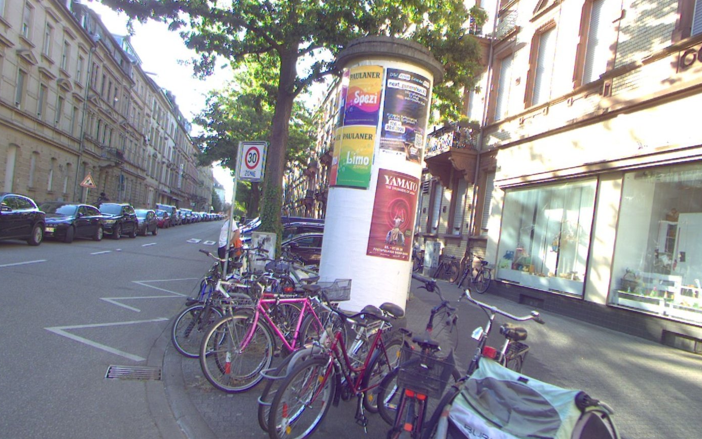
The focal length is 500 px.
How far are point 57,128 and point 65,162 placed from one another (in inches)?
96.8

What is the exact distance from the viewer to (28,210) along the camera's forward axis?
15130 millimetres

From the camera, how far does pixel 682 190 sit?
34.8 ft

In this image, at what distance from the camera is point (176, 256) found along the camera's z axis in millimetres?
19238

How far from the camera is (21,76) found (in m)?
27.8

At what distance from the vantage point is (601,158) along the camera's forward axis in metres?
11.1

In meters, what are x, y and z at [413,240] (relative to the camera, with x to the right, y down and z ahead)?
(0.95, 0.31, 7.57)

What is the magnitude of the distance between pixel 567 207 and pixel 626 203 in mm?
2587

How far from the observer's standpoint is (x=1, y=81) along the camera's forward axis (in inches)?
998

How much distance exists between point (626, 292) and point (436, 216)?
1173cm

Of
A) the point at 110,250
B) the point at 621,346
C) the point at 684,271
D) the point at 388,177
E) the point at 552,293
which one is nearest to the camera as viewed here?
the point at 388,177

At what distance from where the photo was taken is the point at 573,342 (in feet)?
27.5

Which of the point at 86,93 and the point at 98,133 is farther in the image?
the point at 98,133

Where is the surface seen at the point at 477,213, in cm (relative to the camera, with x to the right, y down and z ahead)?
(438, -17, 1725)

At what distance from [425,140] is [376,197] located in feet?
4.02

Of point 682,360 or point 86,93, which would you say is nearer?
point 682,360

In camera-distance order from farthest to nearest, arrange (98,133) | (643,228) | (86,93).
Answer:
1. (98,133)
2. (86,93)
3. (643,228)

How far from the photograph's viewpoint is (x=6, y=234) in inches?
556

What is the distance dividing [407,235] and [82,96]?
36.9 metres

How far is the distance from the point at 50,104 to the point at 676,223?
111ft

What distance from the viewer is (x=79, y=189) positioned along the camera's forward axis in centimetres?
3773

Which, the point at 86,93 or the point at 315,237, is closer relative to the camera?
the point at 315,237

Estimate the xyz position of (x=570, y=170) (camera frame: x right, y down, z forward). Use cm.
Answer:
(515, -109, 1169)
